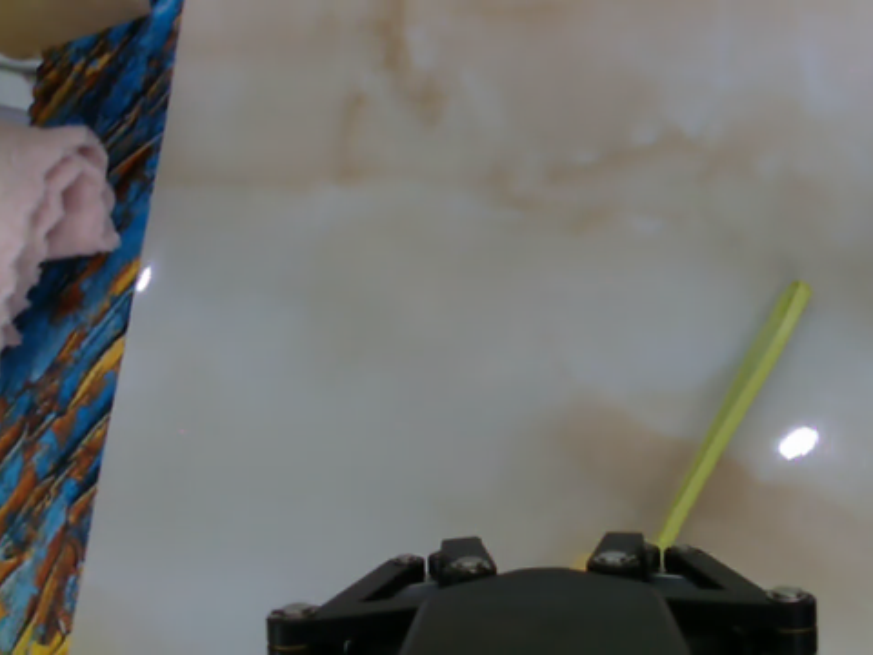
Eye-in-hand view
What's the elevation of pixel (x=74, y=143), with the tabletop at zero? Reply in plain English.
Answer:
It's 2.1 centimeters up.
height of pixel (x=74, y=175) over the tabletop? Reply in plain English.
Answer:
It's 2.4 centimeters up.
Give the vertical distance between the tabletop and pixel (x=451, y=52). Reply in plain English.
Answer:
Its height is 0.0 centimeters.
